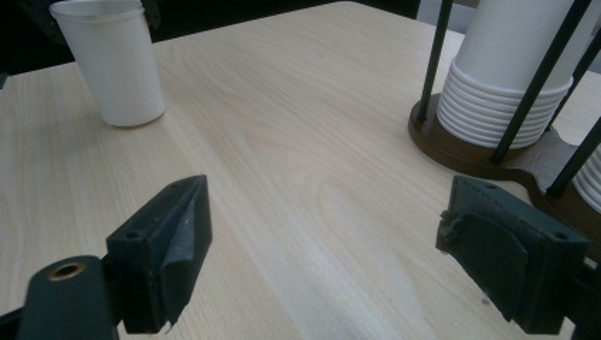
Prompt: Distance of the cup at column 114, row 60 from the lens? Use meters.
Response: About 0.232 meters

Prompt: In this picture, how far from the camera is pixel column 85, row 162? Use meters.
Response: About 0.241 meters

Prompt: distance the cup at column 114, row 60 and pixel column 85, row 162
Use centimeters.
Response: About 8.3 centimeters

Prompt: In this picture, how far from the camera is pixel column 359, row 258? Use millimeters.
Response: About 172 millimeters

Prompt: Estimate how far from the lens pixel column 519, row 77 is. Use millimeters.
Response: About 185 millimeters

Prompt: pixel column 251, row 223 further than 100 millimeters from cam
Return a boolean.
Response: True

